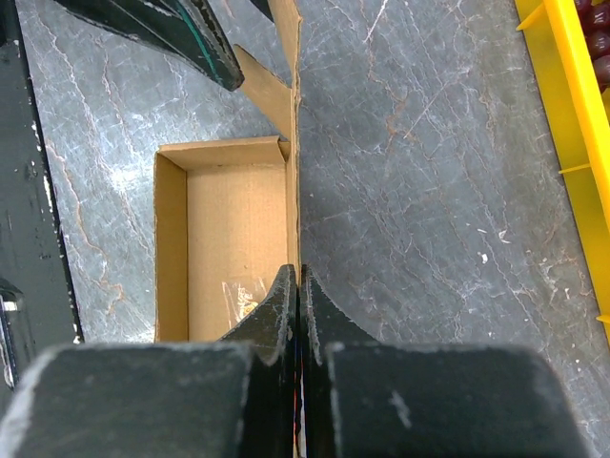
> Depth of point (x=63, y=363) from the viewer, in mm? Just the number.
33
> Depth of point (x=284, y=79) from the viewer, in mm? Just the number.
319
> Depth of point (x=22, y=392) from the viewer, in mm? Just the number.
32
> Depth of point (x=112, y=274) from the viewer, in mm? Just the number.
319
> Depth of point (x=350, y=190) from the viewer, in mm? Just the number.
317
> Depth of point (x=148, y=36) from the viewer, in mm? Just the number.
162
